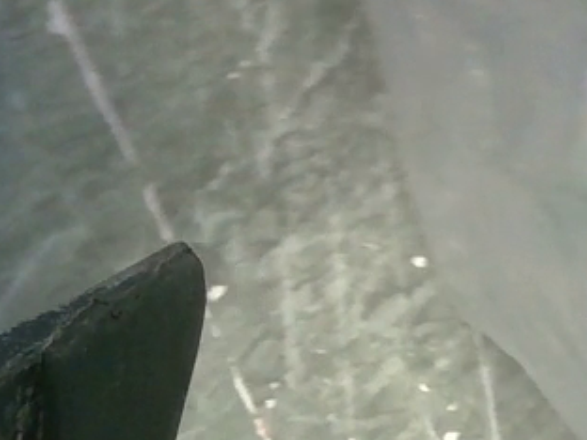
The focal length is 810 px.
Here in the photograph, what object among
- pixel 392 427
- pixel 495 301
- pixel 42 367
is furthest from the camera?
pixel 495 301

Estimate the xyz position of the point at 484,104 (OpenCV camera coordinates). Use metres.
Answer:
(0.119, -0.071, 0.489)

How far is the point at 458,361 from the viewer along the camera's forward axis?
0.435 meters

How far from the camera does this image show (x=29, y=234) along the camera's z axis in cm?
40.4

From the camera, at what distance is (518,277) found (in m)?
0.460

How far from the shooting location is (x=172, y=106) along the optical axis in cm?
44.1

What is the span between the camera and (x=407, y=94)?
0.480 meters

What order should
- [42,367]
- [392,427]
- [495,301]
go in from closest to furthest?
1. [42,367]
2. [392,427]
3. [495,301]

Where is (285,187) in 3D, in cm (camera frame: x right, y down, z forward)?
(-0.3, -1.8, 44.3)

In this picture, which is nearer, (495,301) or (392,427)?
(392,427)

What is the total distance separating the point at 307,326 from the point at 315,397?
3.6cm

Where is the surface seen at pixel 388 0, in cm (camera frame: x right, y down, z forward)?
(6.0, -13.7, 49.7)

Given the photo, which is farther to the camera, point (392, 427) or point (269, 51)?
point (269, 51)

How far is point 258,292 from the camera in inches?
16.59

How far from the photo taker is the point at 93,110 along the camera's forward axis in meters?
0.430

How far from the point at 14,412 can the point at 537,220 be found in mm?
422

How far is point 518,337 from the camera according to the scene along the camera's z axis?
1.470ft

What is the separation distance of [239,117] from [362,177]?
0.074 m

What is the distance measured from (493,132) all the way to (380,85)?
0.076m

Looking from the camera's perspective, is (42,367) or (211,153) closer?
(42,367)

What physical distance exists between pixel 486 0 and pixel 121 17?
22.4cm

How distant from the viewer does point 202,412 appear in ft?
1.304
